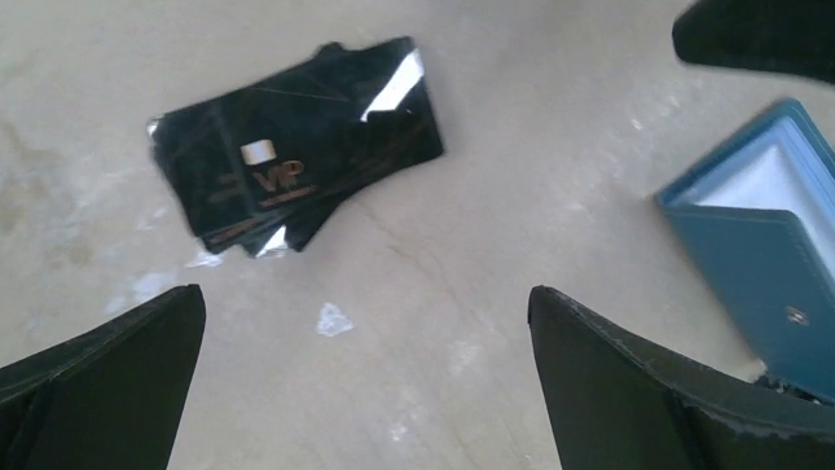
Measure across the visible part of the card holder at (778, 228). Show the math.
True span ~ 12.7 cm
Opposite edges: (783, 378), (800, 105)
Apparent span = sqrt((800 - 783)**2 + (378 - 105)**2) = 274 px
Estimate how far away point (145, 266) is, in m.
0.268
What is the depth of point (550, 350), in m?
0.128
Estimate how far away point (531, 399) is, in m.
0.281
